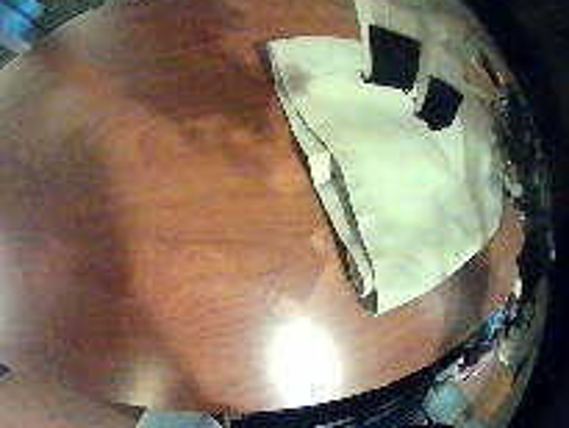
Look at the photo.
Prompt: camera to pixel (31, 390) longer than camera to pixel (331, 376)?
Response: yes

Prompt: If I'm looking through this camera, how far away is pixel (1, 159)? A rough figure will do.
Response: 0.10 m

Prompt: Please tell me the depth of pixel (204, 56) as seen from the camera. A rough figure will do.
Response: 0.19 m

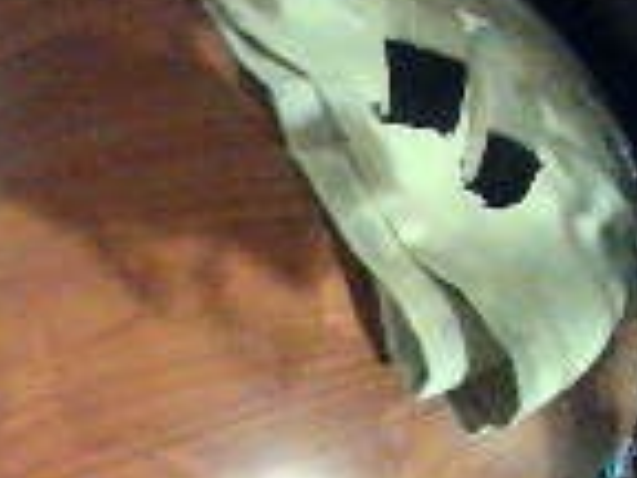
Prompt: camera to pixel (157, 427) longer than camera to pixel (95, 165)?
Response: no

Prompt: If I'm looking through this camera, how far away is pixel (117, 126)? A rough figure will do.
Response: 0.14 m

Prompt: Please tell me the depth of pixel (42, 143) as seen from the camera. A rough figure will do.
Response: 0.12 m

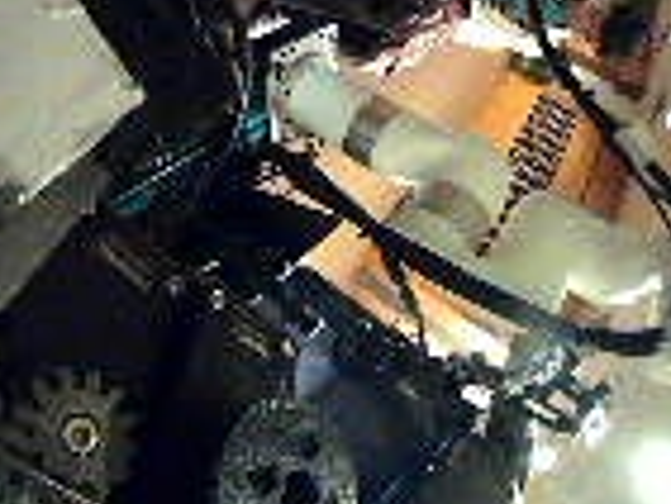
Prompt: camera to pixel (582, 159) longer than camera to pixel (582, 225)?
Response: yes

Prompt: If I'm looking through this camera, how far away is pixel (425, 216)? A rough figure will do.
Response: 0.39 m

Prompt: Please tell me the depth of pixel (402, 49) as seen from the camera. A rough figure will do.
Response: 0.80 m

